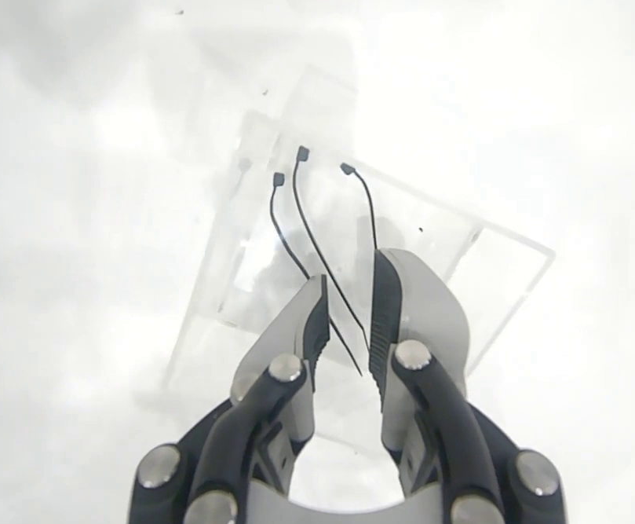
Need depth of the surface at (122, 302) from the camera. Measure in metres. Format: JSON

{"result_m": 0.156}

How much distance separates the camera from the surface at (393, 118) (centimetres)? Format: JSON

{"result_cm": 12.4}

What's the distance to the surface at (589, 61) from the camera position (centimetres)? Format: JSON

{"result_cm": 11.4}

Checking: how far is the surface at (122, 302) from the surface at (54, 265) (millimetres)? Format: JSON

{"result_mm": 28}

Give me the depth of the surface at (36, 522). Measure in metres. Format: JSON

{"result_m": 0.210}

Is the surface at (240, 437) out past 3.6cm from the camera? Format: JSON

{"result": true}

